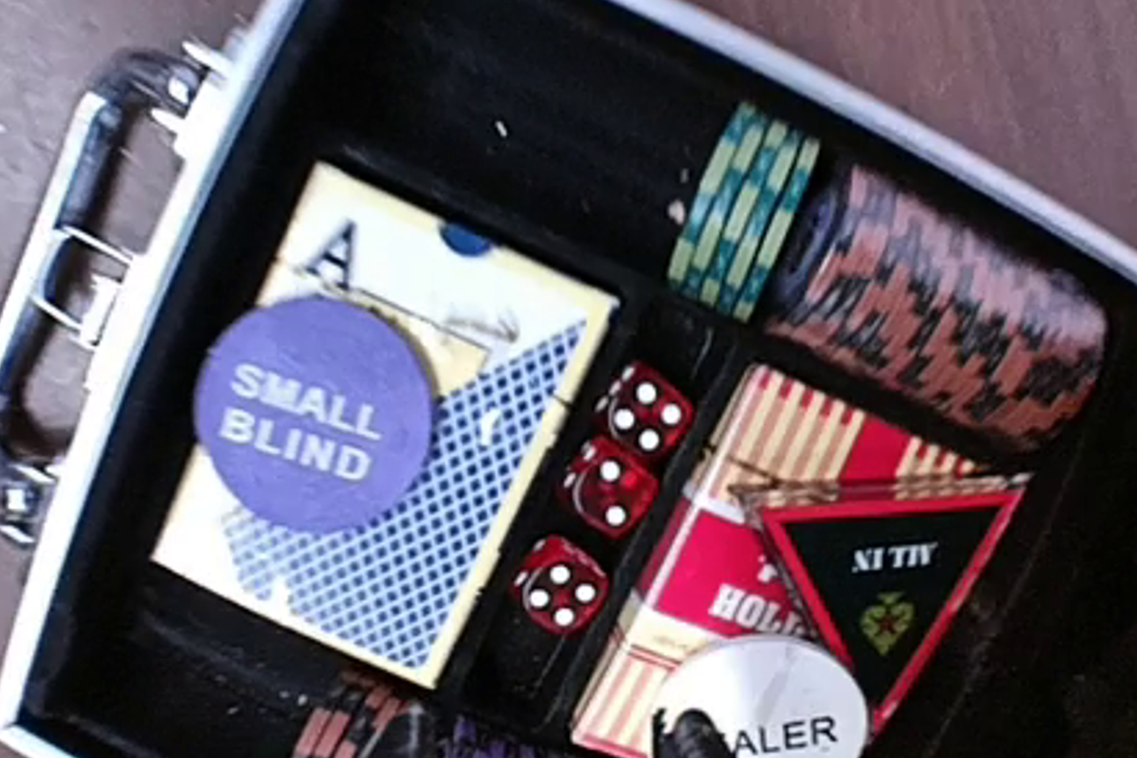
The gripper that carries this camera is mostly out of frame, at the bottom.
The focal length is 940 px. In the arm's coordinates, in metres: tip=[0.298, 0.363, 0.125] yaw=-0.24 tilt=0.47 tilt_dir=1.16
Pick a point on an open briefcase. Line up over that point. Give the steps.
Open briefcase: pixel (441, 65)
Going straight down, the gripper lands at: (509, 545)
Offset right in the picture ≈ -0.012 m
Offset up in the picture ≈ 0.101 m
Picture right, in the arm's axes = (cos(yaw), sin(yaw)) = (cos(-0.24), sin(-0.24)) = (0.971, -0.238)
Picture up, in the arm's axes = (-sin(yaw), cos(yaw)) = (0.238, 0.971)
Move = offset right · picture right + offset up · picture up = -0.012 · (0.971, -0.238) + 0.101 · (0.238, 0.971) = (0.012, 0.101) m
Goal = tip + move = (0.298, 0.363) + (0.012, 0.101) = (0.310, 0.464) m
Length of the move = √(0.012² + 0.101²) = 0.102 m
Lined up already (within 0.02 m)? 0.102 ≥ 0.02, so no
